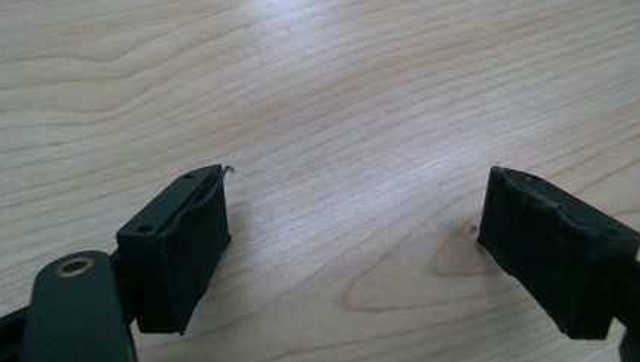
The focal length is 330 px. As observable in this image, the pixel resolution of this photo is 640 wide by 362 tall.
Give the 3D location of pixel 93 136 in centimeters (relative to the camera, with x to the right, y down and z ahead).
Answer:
(-8.2, -1.6, 11.9)

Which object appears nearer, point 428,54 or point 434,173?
point 434,173

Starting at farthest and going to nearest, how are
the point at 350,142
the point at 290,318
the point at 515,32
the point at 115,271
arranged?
the point at 515,32, the point at 350,142, the point at 290,318, the point at 115,271

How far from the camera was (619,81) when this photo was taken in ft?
0.435

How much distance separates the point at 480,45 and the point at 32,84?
18.2cm

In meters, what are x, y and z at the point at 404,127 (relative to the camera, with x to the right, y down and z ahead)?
(0.031, -0.020, 0.122)

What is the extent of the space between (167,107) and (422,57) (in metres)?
0.103

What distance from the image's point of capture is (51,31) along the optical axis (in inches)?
5.51

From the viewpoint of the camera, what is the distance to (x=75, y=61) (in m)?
0.133

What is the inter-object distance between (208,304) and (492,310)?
83 mm

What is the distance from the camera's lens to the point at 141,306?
0.216 feet

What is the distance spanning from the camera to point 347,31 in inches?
5.59

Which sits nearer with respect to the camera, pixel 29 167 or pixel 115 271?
pixel 115 271

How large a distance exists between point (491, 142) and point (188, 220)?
0.345 ft

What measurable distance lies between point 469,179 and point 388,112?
0.124 ft

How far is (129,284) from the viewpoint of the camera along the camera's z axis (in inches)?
2.47

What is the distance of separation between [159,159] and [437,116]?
10.2cm

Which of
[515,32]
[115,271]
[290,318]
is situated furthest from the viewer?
[515,32]

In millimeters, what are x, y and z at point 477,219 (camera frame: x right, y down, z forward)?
(51, 12, 108)

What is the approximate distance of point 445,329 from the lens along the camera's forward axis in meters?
0.094

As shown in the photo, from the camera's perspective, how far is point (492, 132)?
0.122 m

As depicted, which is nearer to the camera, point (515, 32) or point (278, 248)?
point (278, 248)

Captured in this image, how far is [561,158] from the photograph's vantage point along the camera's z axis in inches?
4.63
